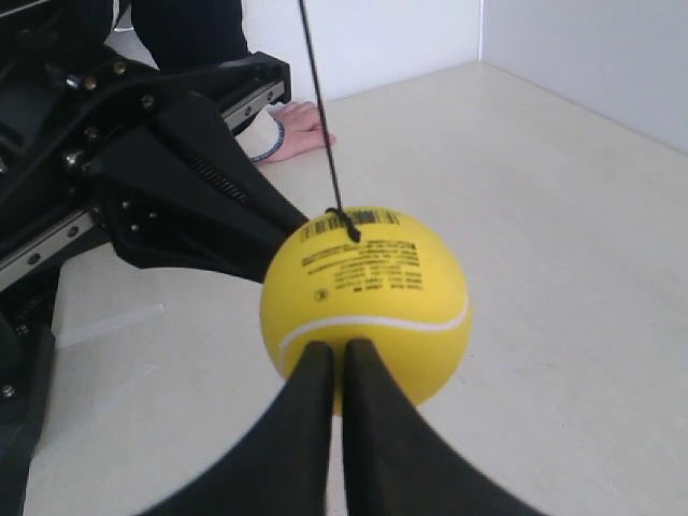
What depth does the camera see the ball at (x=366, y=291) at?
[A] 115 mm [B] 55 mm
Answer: A
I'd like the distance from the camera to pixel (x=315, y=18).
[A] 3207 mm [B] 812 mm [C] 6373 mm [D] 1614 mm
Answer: B
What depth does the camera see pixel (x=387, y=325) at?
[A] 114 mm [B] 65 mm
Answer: A
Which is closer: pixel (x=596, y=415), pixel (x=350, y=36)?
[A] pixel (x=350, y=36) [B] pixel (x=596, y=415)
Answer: B
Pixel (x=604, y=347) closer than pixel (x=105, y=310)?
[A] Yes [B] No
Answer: A
